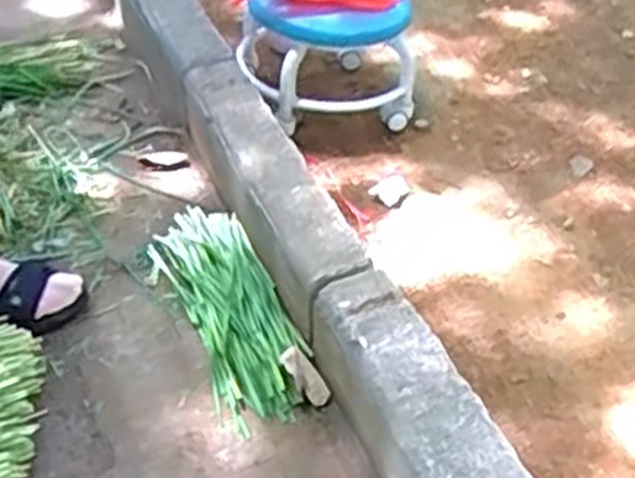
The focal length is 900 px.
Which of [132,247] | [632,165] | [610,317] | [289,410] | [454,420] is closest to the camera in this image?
[454,420]

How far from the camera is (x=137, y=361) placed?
108.4cm

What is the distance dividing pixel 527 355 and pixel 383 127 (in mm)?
491

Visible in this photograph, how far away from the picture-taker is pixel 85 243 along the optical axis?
1.26 m

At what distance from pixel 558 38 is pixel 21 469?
1.23m

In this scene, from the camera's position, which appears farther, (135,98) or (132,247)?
(135,98)

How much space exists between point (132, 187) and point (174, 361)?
0.36m

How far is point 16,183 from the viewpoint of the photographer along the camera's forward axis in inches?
52.03

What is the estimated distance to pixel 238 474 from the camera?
0.96 metres

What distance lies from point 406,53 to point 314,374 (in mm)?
650

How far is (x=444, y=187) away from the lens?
132.8 centimetres

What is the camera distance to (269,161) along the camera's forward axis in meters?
1.17

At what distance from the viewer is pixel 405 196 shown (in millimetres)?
1302

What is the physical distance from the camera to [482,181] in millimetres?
1350

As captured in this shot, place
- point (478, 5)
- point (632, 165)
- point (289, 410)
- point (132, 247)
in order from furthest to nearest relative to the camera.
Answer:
point (478, 5), point (632, 165), point (132, 247), point (289, 410)

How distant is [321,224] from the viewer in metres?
1.08

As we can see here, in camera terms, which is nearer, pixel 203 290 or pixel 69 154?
pixel 203 290

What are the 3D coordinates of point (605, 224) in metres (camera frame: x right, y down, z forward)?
(0.413, -0.021, 1.271)

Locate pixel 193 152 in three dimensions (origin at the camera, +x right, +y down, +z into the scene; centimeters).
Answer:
(-18.8, -13.0, 139.1)

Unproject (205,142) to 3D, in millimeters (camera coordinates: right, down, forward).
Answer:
(-168, -144, 1368)

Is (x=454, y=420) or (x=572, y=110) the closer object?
(x=454, y=420)

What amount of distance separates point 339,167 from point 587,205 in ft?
1.22

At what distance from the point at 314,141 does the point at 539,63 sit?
0.47 meters
